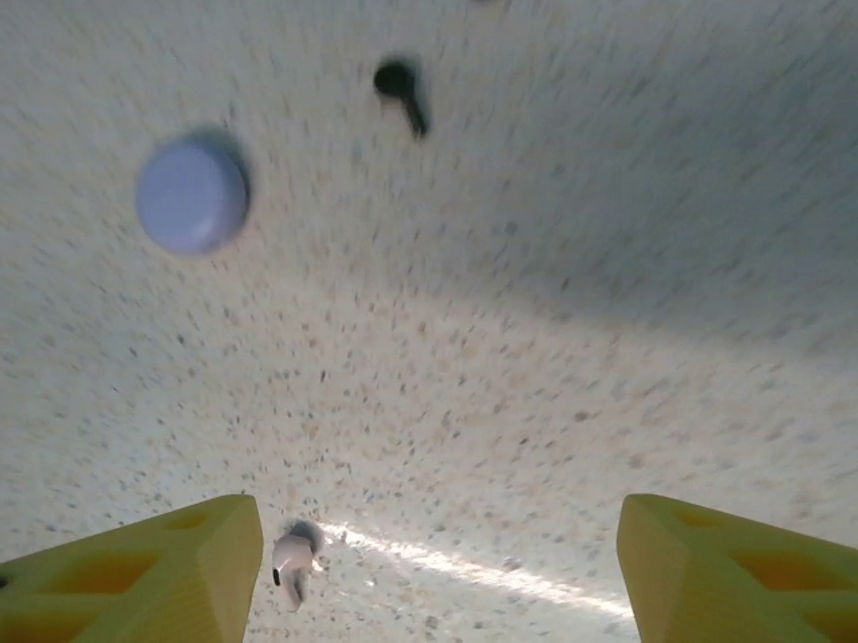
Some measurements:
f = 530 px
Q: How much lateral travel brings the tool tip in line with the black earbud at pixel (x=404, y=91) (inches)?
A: 0.5 in left
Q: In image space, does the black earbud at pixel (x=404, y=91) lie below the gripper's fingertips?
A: no
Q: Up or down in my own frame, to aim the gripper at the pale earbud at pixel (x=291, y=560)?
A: down
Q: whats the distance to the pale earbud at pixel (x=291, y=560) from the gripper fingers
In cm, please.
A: 14.6 cm
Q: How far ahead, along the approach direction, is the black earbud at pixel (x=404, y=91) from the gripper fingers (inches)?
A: 6.0 in
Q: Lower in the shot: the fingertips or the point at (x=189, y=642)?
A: the point at (x=189, y=642)
